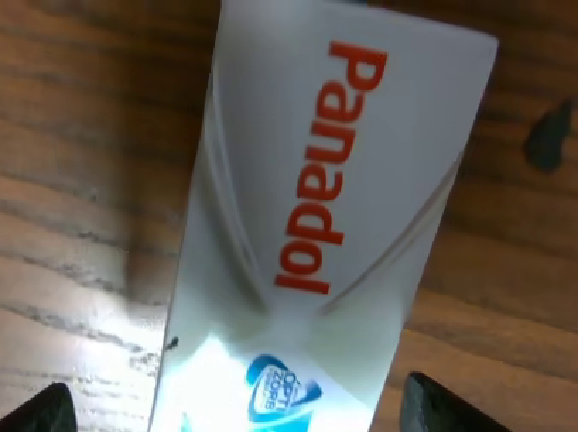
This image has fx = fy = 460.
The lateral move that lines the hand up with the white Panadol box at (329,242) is 0.020 m to the right.
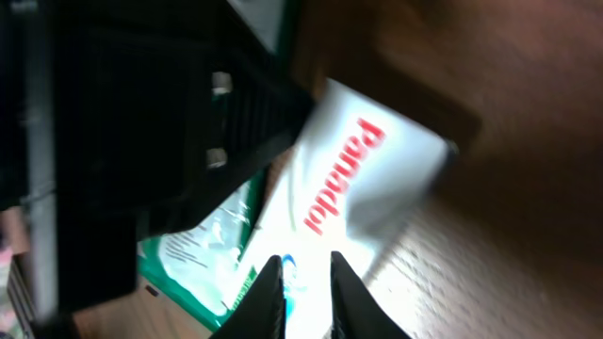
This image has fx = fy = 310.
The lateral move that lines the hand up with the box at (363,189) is 0.027 m to the right.
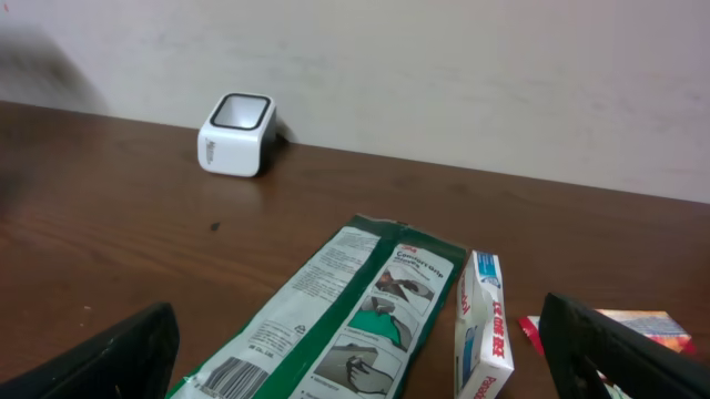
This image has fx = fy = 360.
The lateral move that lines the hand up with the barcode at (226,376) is 0.085 m to the left.
